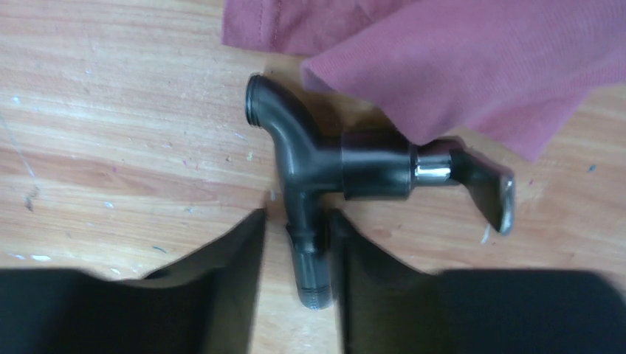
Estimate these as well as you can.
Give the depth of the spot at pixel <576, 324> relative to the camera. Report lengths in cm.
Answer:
approximately 3.0 cm
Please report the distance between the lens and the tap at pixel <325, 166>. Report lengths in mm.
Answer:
approximately 118 mm
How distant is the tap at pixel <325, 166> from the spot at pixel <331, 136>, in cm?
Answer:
approximately 1.2 cm
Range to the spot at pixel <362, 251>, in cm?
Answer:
approximately 9.2 cm
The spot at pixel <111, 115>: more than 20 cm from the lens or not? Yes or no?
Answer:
no
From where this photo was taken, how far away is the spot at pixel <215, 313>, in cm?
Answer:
approximately 7.2 cm
